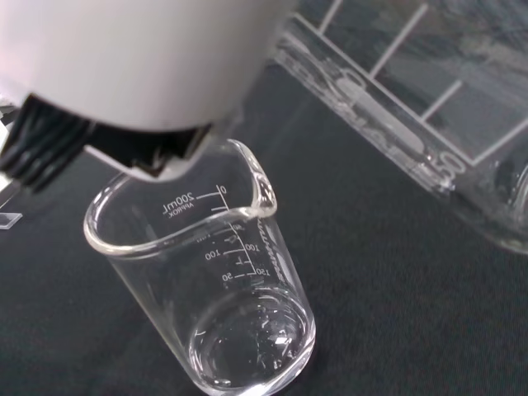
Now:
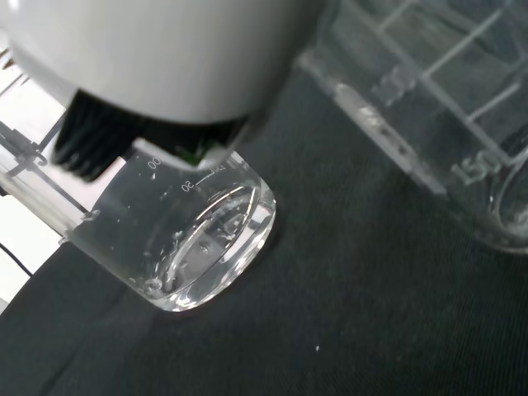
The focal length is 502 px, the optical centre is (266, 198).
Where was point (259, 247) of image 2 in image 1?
[305, 363]
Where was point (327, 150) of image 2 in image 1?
[353, 283]
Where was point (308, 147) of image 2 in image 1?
[331, 268]
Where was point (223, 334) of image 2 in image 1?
out of view
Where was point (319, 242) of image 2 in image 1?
[369, 385]
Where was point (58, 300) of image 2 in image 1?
[14, 315]
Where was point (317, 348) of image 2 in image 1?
out of view
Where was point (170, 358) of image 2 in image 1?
out of view
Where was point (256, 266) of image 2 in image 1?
[305, 383]
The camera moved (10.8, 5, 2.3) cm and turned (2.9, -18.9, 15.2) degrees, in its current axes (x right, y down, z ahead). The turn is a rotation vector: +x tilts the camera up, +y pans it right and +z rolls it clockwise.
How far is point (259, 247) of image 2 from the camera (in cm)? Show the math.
Same point in image 1: (305, 363)
Lens distortion: small
Corrected for the turn = (305, 363) rotated by (-2.9, 18.9, -15.2) degrees = (536, 368)
Disparity in x = 536 - 259 = 277 px
Pixels from centre = 536 - 266 = 270 px
Depth = (focal length * move right - pixels from centre * move ahead) / disparity = (502 * 10.8 - 270 * 2.3) / 277 = (5421.6 - 621) / 277 = 4800.6 / 277 = 17.3 cm
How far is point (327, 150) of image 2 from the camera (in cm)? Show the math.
Same point in image 1: (353, 283)
Lens distortion: small
Corrected for the turn = (353, 283) rotated by (-2.9, 18.9, -15.2) degrees = (568, 269)
Disparity in x = 568 - 327 = 241 px
Pixels from centre = 568 - 266 = 302 px
Depth = (focal length * move right - pixels from centre * move ahead) / disparity = (502 * 10.8 - 302 * 2.3) / 241 = (5421.6 - 694.6) / 241 = 4727 / 241 = 19.6 cm
